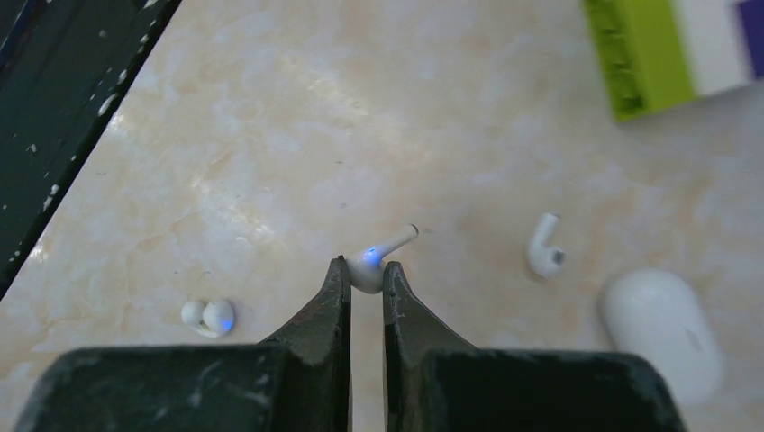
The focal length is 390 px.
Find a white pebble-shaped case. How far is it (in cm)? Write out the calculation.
Location: (662, 344)
Endpoints: (631, 272), (695, 404)
Span in the image = √((695 - 631)² + (404 - 272)²) = 147 px
True span ≈ 6.5 cm
Depth = focal length · true span / span in the image = 390 · 6.5 / 147 = 17.2 cm
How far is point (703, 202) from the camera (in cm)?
18.9
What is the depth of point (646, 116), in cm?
18.8
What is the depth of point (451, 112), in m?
0.197
